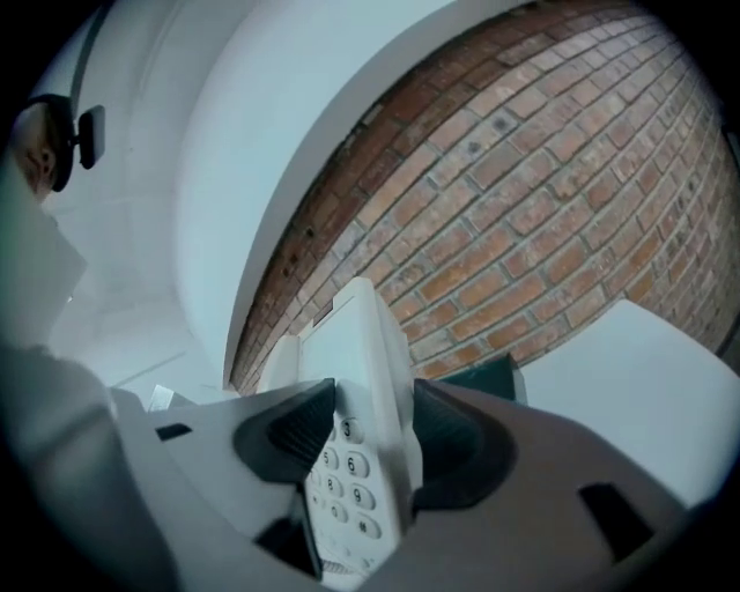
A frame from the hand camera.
Where along the depth axis is the spot at pixel <353, 164>, counting from the camera, in centimeters?
38.7 cm
When you look at this photo, can you tell me which of the two, the spot at pixel <237, 305> or the spot at pixel <219, 382>, is positioned farther away from the camera that took it?
the spot at pixel <219, 382>
Compare the depth of the spot at pixel <512, 331> and the spot at pixel <457, 350>. Which is farther?
the spot at pixel <457, 350>
Relative to the camera, is the spot at pixel <385, 212> nearer than the spot at pixel <519, 256>? Yes or no?
no
